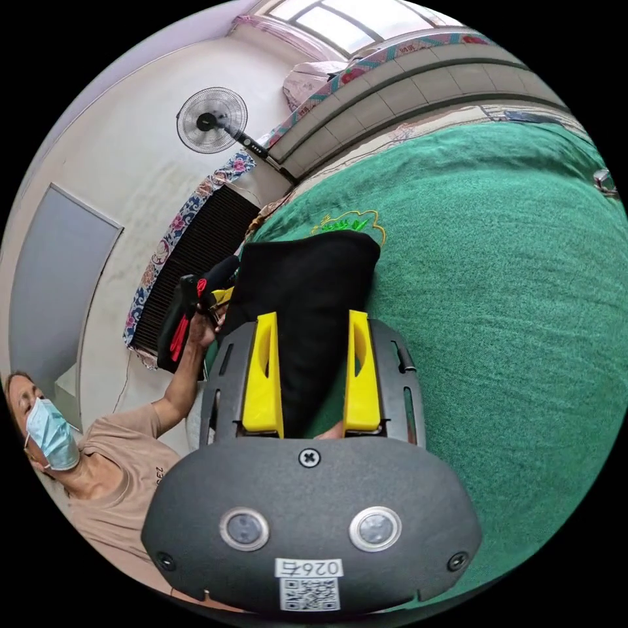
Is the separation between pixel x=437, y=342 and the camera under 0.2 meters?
yes
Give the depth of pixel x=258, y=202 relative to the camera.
about 1.238 meters
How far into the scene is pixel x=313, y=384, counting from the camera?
about 0.173 meters
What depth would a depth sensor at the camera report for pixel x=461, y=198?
about 0.149 meters
